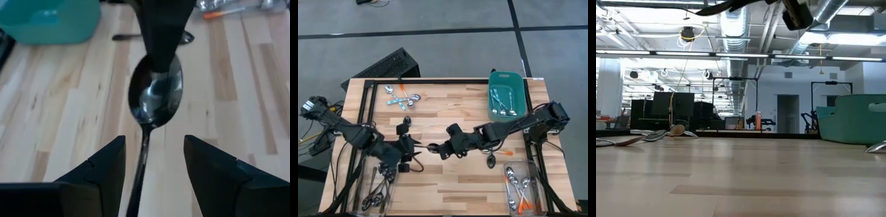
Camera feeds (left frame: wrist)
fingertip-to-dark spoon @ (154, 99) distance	1.9 inches.
